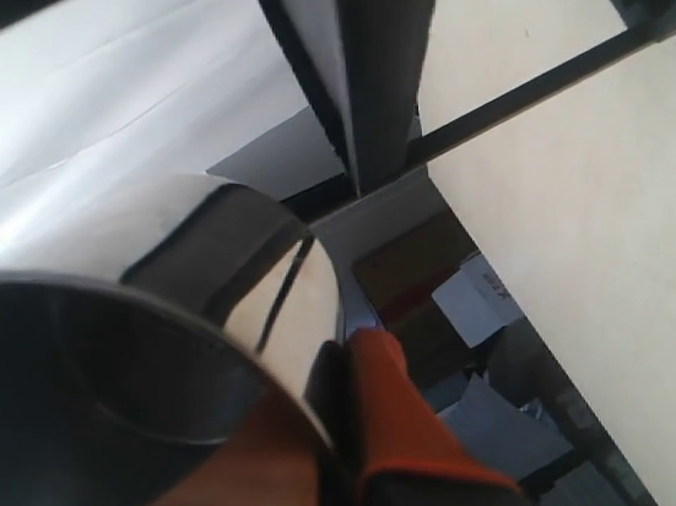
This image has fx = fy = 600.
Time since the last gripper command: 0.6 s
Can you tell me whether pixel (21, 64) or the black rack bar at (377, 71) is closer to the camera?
the black rack bar at (377, 71)
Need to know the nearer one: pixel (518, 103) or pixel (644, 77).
pixel (518, 103)
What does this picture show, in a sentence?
It shows a close-up of a shiny, open-topped metal container next to orange and black gripper parts, with a dark frame and pale panels behind.
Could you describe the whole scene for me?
A shiny metal cylinder with an open rim fills the lower left, with orange and black gripper parts beside it. Behind it are dark frame bars, pale wood-toned panels and a crumpled-looking white surface. Through a gap on the right, a cluttered area with a brown box and some pale, paper-like items can be seen.
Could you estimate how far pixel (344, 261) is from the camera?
2062 mm
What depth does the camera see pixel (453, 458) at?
76 mm
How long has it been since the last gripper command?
It has been 0.6 seconds.
